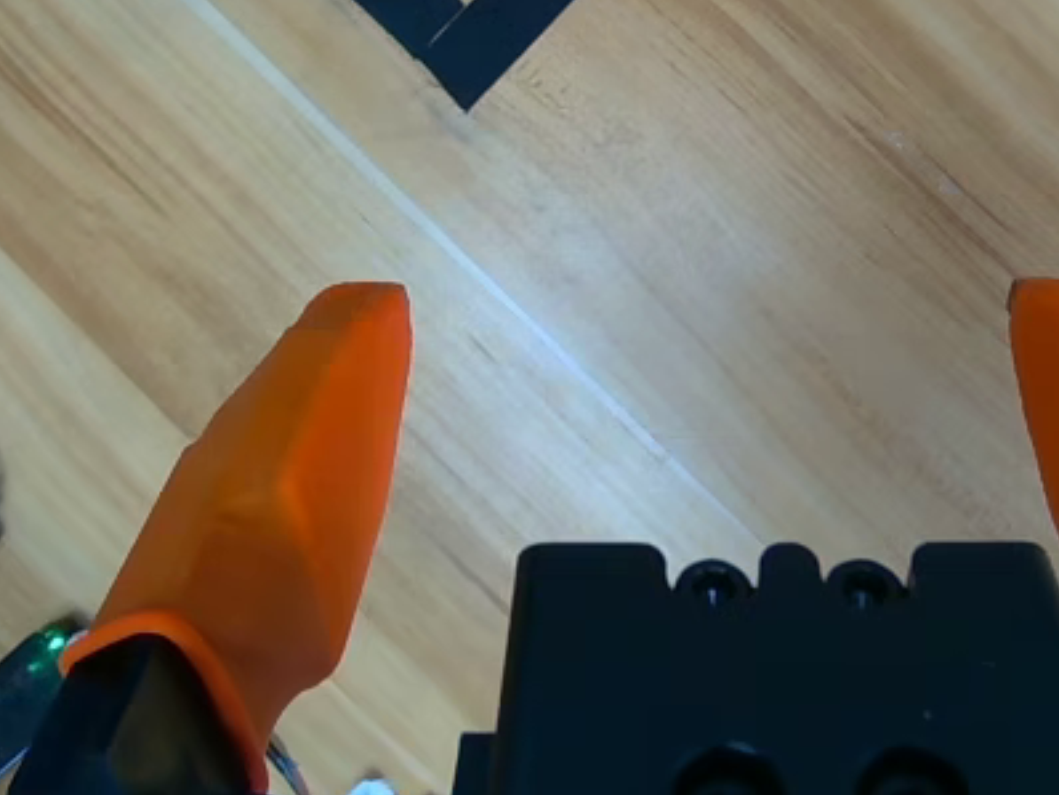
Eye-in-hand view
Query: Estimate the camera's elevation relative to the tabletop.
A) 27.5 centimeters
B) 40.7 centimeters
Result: A
